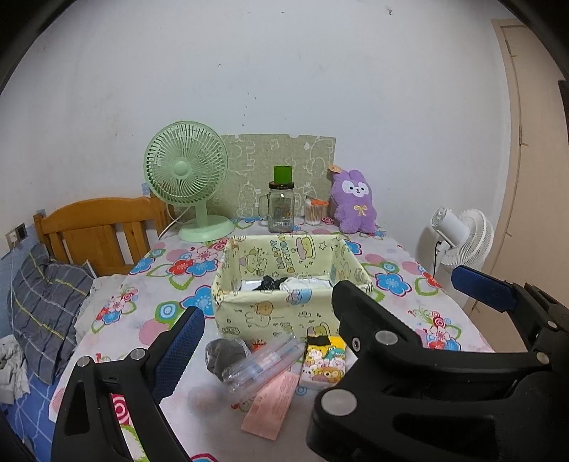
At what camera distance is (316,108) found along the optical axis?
0.59 meters

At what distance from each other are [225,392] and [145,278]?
31.5cm

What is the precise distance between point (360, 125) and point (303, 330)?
0.67 m

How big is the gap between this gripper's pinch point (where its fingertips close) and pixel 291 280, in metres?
0.20

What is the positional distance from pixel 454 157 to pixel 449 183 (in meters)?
0.12

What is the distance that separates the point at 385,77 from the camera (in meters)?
0.54

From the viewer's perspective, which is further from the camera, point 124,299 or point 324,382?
point 124,299

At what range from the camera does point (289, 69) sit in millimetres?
520

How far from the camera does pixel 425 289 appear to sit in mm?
387

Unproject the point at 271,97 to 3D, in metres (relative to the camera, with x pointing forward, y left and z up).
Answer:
(0.565, 0.047, 0.471)

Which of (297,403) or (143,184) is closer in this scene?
(297,403)

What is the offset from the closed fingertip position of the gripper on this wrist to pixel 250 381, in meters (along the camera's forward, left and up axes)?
(0.070, 0.039, -0.108)

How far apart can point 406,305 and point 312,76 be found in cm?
69.4

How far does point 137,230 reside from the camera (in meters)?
0.68

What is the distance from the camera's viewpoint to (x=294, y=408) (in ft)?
0.64

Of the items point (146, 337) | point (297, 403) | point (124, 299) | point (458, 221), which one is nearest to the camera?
point (297, 403)

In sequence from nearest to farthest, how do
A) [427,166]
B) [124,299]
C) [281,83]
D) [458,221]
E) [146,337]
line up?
[146,337]
[124,299]
[281,83]
[458,221]
[427,166]

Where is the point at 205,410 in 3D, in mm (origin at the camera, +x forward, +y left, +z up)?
(184, 92, -183)

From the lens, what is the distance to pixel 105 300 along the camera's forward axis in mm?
422

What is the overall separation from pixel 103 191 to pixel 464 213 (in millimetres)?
1453

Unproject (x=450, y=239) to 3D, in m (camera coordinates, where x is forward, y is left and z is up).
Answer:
(0.661, -0.617, 0.033)

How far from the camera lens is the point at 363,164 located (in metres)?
0.69

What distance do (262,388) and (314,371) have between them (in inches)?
2.46

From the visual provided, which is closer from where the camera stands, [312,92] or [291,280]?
[291,280]

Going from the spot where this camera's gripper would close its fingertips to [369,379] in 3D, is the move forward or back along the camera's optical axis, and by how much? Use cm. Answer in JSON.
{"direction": "back", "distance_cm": 8.4}

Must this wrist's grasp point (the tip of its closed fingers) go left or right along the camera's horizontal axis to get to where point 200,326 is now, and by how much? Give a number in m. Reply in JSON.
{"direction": "left", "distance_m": 0.046}

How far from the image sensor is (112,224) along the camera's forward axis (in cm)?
66.2
